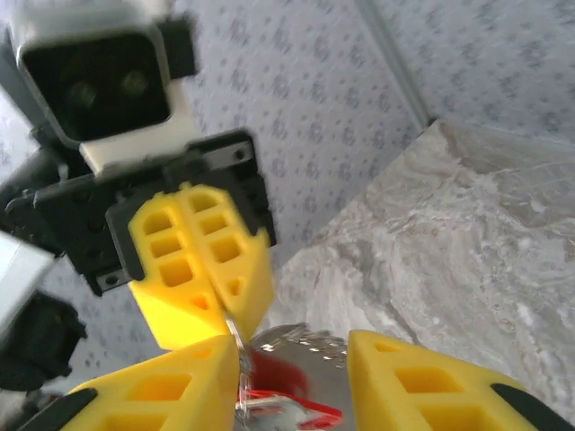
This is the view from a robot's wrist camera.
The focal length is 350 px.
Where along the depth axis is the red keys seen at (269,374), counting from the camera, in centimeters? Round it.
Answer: 12cm
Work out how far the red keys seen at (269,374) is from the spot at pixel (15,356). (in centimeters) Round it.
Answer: 39cm
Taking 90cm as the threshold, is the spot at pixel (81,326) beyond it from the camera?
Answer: no
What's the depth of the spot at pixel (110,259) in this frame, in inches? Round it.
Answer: 7in
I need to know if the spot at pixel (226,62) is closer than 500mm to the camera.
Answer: no
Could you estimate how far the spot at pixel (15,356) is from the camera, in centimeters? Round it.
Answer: 37cm
